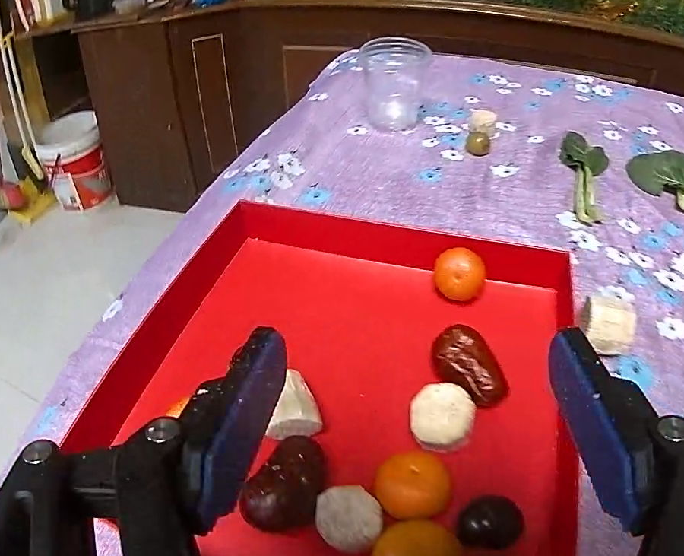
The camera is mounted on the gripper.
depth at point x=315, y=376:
25.9 cm.
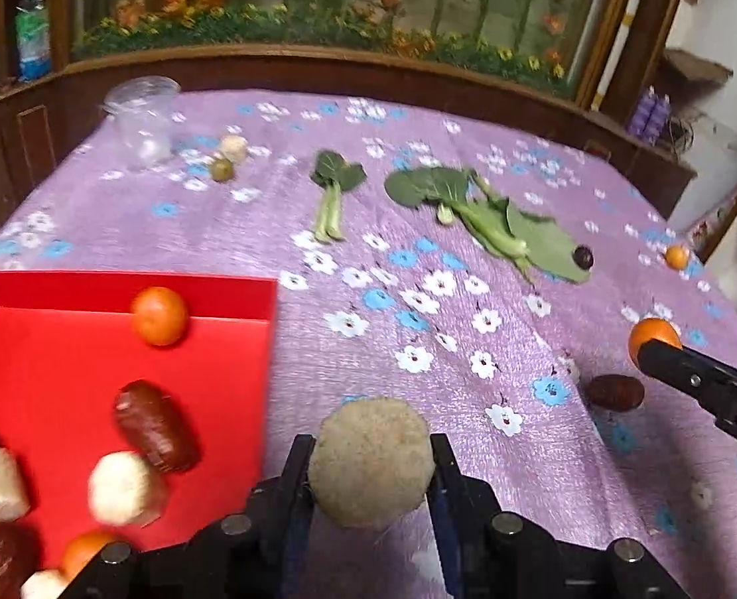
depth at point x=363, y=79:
112.2 cm.
